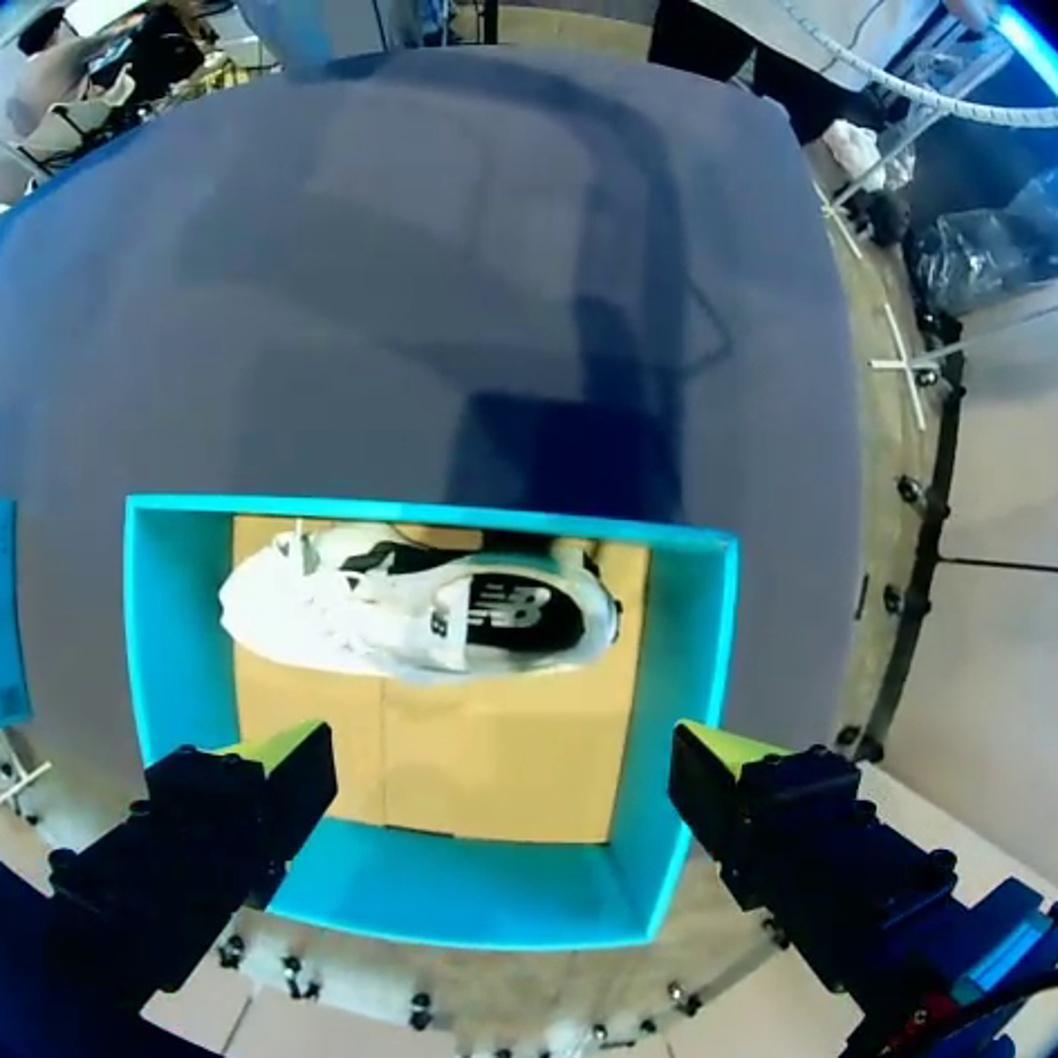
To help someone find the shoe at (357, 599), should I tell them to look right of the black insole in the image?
no

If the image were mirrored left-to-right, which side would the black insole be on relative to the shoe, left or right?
left

